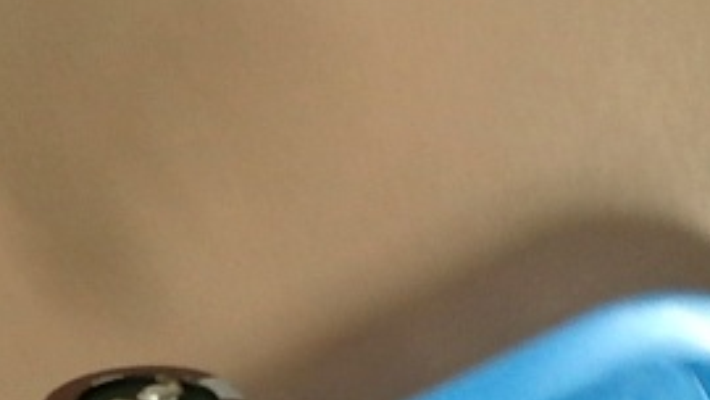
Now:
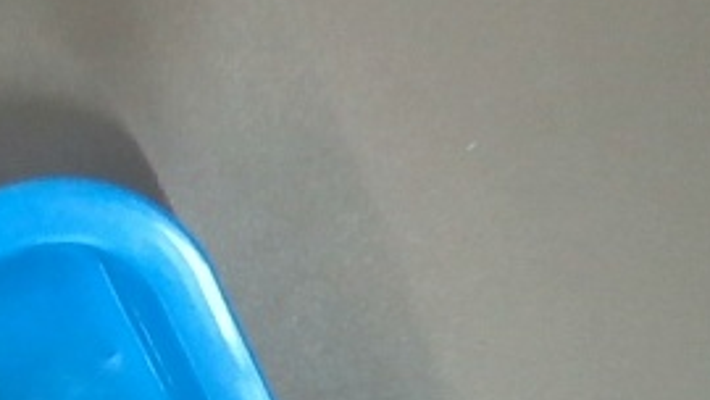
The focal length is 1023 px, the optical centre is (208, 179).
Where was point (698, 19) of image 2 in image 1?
out of view
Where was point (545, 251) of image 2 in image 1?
out of view
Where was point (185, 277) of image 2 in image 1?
out of view
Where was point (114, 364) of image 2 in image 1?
out of view
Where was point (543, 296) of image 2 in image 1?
out of view
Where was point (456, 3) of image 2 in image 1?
out of view
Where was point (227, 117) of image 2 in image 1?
out of view
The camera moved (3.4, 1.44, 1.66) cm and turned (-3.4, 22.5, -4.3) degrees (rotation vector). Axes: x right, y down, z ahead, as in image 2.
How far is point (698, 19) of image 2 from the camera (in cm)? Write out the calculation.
In image 1: out of view, so can't triangulate
Estimated depth: about 25.8 cm
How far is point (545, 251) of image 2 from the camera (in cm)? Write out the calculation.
In image 1: out of view, so can't triangulate
Estimated depth: about 27.0 cm
